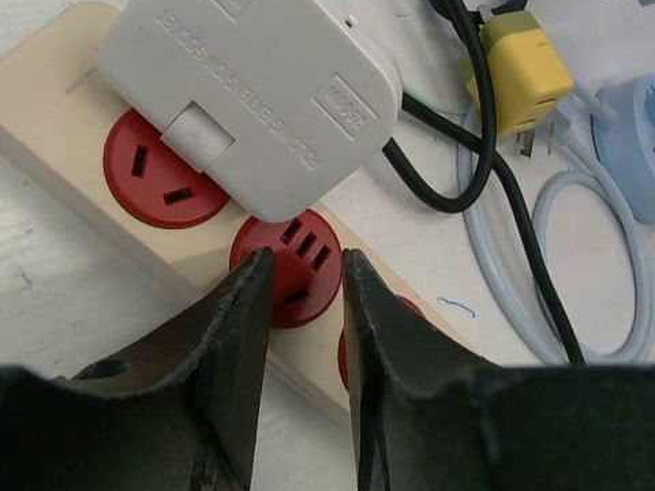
> Relative to the large white adapter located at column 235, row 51, is the yellow plug on the left or the right in the image?
right
> Answer farther or closer: relative to the camera, which way must the large white adapter move to reach the yellow plug?
farther
> For grasp planning: is the width of the yellow plug more than 3 inches? (Y/N)
N
